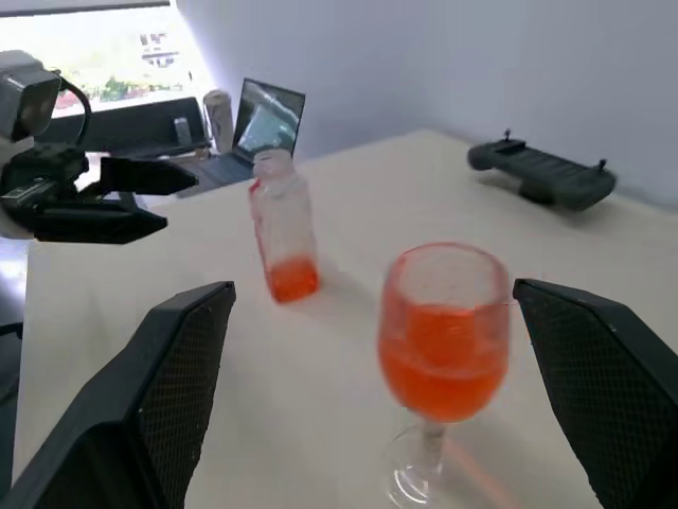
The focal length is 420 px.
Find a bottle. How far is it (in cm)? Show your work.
Location: (279, 193)
Edge pixels: (256, 229), (311, 221)
Size in the image = sqrt((311 - 256)**2 + (229 - 221)**2) = 56 px
Actual size ~ 5.4 cm
Depth = focal length * actual size / size in the image = 420 * 5.4 / 56 = 40.5 cm
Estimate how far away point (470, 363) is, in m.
0.198
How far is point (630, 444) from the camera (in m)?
0.065
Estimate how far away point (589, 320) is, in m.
0.075
